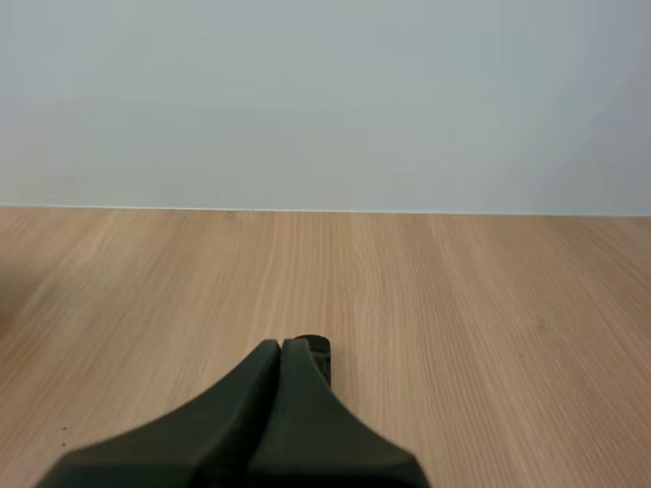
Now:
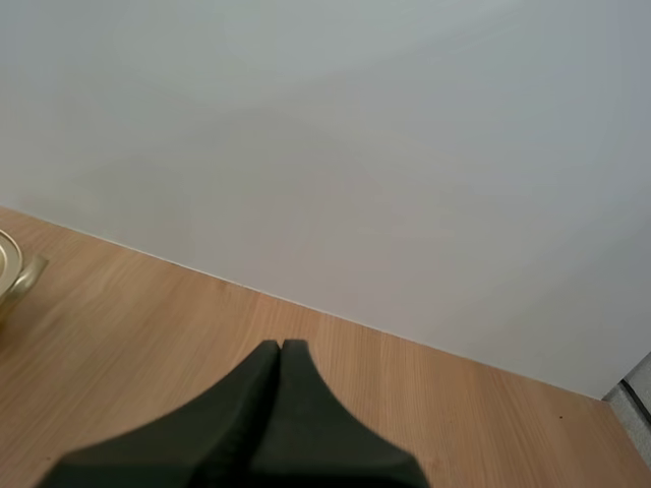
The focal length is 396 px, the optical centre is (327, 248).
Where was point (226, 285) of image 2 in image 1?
[234, 214]
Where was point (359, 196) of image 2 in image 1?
[349, 42]
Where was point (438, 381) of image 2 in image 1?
[511, 244]
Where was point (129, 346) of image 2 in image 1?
[138, 295]
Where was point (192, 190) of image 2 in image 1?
[157, 108]
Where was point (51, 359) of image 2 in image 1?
[50, 329]
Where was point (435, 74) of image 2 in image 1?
out of view
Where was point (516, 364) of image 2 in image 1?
[596, 203]
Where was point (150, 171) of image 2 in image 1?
[101, 101]
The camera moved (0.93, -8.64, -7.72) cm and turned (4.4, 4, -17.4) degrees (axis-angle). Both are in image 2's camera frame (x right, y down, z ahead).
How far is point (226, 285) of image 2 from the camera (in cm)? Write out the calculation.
Same point in image 1: (234, 214)
Lens distortion: small
Without the rotation = (234, 214) rotated by (-4.4, -4, 17.4) degrees = (216, 213)
Parallax in y = 213 − 285 = -72 px
Pixels from centre = 213 − 248 = -35 px
Depth = (focal length × move down − pixels from centre × move ahead) / parallax = (396 × (-8.64) − (-35) × (-7.72)) / (-72) = (-3421.44 − 270.2) / (-72) = -3691.64 / (-72) = 51.3 cm
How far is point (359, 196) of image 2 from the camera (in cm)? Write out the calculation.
Same point in image 1: (349, 42)
Lens distortion: small
Without the rotation = (349, 42) rotated by (-4.4, -4, 17.4) degrees = (375, 91)
Parallax in y = 91 − 196 = -105 px
Pixels from centre = 91 − 248 = -157 px
Depth = (focal length × move down − pixels from centre × move ahead) / parallax = (396 × (-8.64) − (-157) × (-7.72)) / (-105) = (-3421.44 − 1212.04) / (-105) = -4633.48 / (-105) = 44.1 cm
